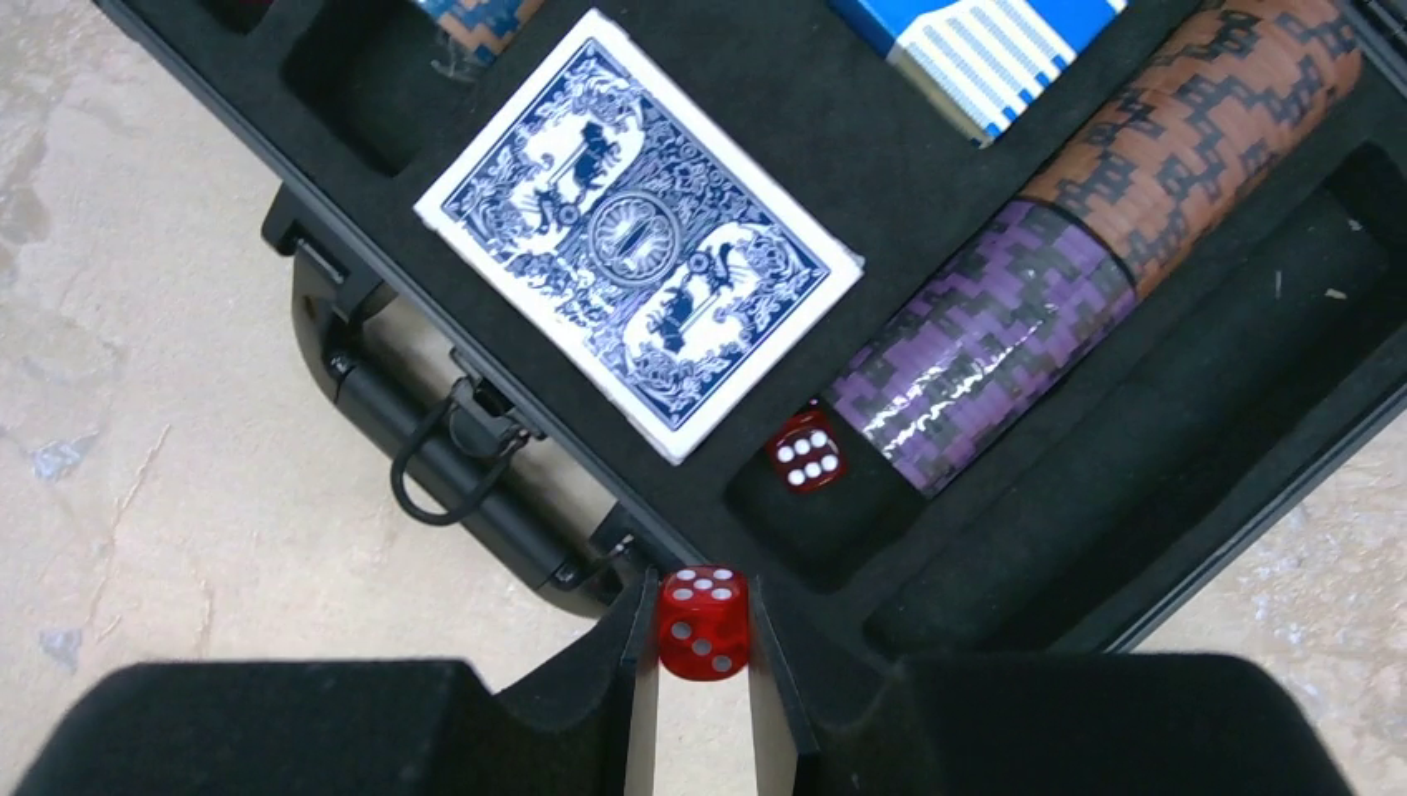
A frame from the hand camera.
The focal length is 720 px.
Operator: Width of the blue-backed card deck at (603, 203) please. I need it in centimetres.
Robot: 8.9 centimetres.
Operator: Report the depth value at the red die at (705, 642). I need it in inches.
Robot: 4.8 inches.
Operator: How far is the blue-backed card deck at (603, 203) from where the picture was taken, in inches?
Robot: 6.9 inches.
